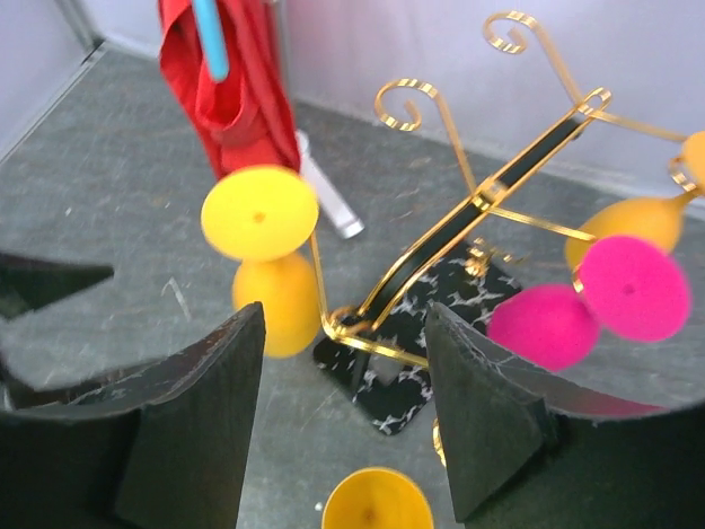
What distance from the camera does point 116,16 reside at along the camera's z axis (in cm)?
77.0

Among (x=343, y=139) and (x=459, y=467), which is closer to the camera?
(x=459, y=467)

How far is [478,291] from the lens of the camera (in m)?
0.574

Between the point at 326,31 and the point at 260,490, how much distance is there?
0.594 meters

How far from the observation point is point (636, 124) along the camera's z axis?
586 mm

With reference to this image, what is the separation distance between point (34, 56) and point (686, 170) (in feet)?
3.113

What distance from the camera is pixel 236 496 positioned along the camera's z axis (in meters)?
0.111

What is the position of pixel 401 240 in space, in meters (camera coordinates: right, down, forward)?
(0.069, -0.034, 0.628)

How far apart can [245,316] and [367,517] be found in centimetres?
37.3

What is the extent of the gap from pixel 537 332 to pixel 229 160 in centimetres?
33.0

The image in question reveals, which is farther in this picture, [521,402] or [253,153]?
[253,153]

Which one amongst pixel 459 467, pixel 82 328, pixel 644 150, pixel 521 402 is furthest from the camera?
pixel 644 150

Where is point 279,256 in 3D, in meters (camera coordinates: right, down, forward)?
(-0.046, -0.005, 0.275)

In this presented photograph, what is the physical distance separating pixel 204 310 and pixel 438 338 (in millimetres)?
497

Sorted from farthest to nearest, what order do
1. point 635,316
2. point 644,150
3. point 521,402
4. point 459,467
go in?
point 644,150 > point 635,316 > point 459,467 > point 521,402

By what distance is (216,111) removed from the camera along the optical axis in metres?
0.361

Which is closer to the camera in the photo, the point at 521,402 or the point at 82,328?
the point at 521,402

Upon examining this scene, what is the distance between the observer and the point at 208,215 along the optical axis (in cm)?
28.2

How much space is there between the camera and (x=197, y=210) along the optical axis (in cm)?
64.4

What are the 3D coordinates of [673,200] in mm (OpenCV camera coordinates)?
(293, -59, 400)

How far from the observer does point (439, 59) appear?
594 mm

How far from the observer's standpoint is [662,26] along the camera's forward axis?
47.7 centimetres

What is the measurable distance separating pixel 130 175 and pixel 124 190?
27mm
